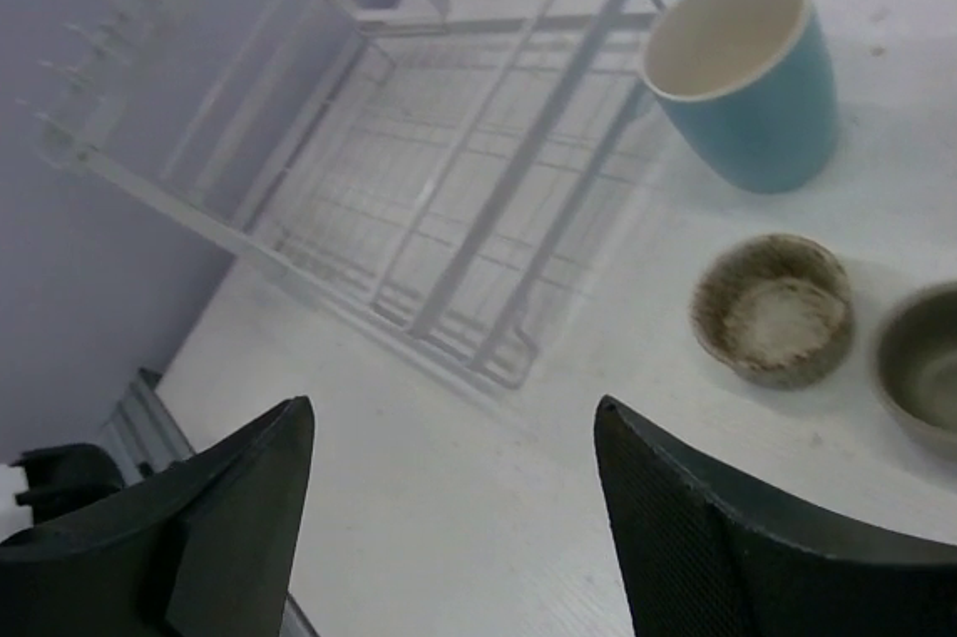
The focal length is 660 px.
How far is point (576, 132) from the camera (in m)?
0.503
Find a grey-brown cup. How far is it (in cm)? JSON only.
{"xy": [924, 351], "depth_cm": 27.9}
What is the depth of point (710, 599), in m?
0.086
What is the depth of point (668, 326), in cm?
38.5
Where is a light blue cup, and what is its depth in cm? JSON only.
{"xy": [772, 131], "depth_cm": 32.4}
